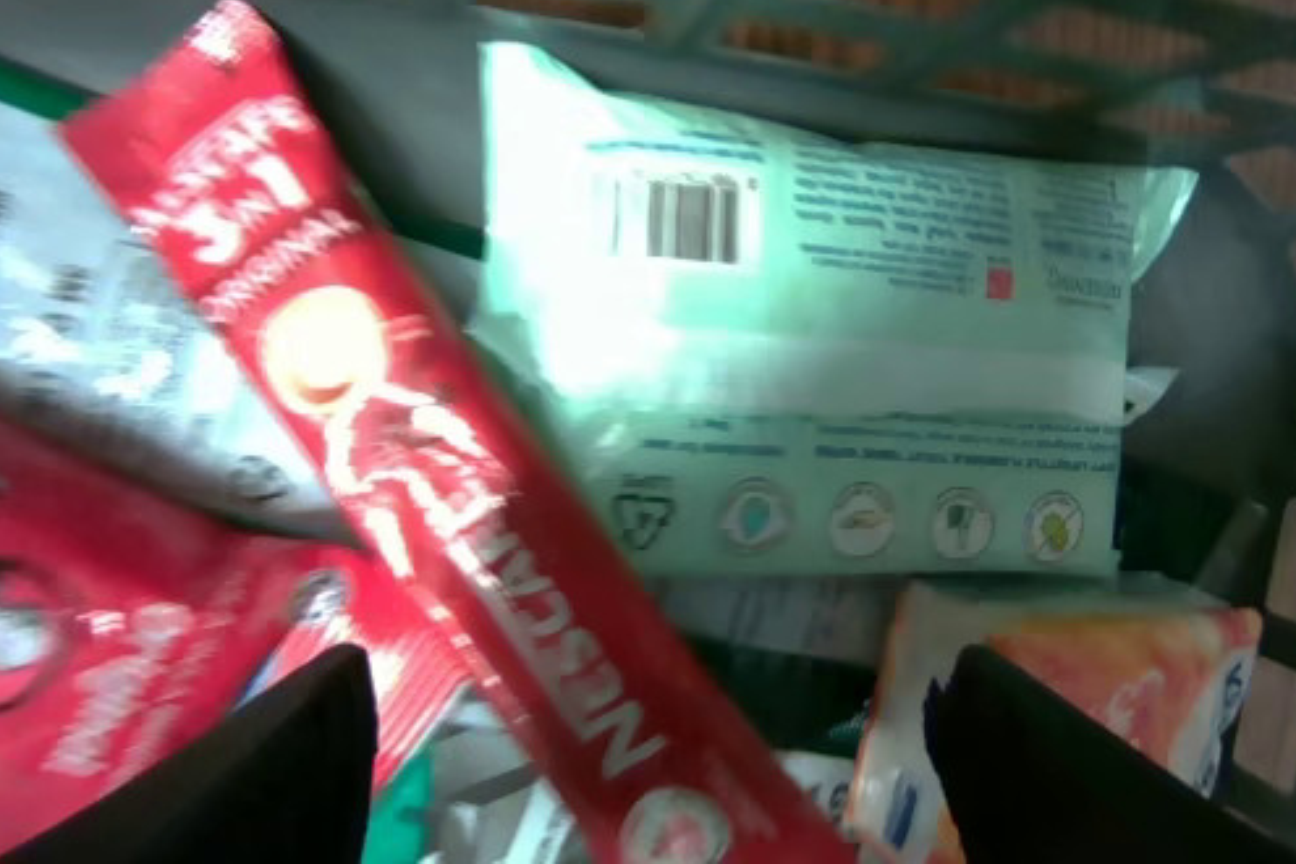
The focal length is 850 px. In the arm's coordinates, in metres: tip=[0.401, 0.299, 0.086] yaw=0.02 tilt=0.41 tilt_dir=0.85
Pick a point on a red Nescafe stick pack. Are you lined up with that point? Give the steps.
Red Nescafe stick pack: pixel (205, 153)
Spot straight below the gripper: (591, 604)
Offset right in the image ≈ -0.050 m
Offset up in the image ≈ 0.062 m
Image right, in the arm's axes = (cos(yaw), sin(yaw)) = (cos(0.02), sin(0.02)) = (1.000, 0.020)
Image up, in the arm's axes = (-sin(yaw), cos(yaw)) = (-0.020, 1.000)
Move = offset right × image right + offset up × image up = -0.050 × (1.000, 0.020) + 0.062 × (-0.020, 1.000) = (-0.051, 0.061) m
New position = tip + move = (0.401, 0.299) + (-0.051, 0.061) = (0.350, 0.360) m
Distance to move = √((-0.051)² + 0.061²) = 0.080 m
Lined up (within 0.02 m)? 0.080 ≥ 0.02, so no
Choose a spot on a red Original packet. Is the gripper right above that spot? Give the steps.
Red Original packet: pixel (48, 619)
Spot straight below the gripper: (591, 604)
Offset right in the image ≈ -0.068 m
Offset up in the image ≈ 0.003 m
Image right, in the arm's axes = (cos(yaw), sin(yaw)) = (cos(0.02), sin(0.02)) = (1.000, 0.020)
Image up, in the arm's axes = (-sin(yaw), cos(yaw)) = (-0.020, 1.000)
Move = offset right × image right + offset up × image up = -0.068 × (1.000, 0.020) + 0.003 × (-0.020, 1.000) = (-0.068, 0.002) m
New position = tip + move = (0.401, 0.299) + (-0.068, 0.002) = (0.333, 0.301) m
Distance to move = √((-0.068)² + 0.002²) = 0.068 m
Lined up (within 0.02 m)? 0.068 ≥ 0.02, so no
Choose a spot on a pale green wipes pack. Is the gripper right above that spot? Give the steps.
Pale green wipes pack: pixel (805, 318)
Spot straight below the gripper: (591, 604)
Offset right in the image ≈ 0.036 m
Offset up in the image ≈ 0.039 m
Image right, in the arm's axes = (cos(yaw), sin(yaw)) = (cos(0.02), sin(0.02)) = (1.000, 0.020)
Image up, in the arm's axes = (-sin(yaw), cos(yaw)) = (-0.020, 1.000)
Move = offset right × image right + offset up × image up = 0.036 × (1.000, 0.020) + 0.039 × (-0.020, 1.000) = (0.035, 0.040) m
New position = tip + move = (0.401, 0.299) + (0.035, 0.040) = (0.436, 0.339) m
Distance to move = √(0.035² + 0.040²) = 0.053 m
Lined up (within 0.02 m)? 0.053 ≥ 0.02, so no
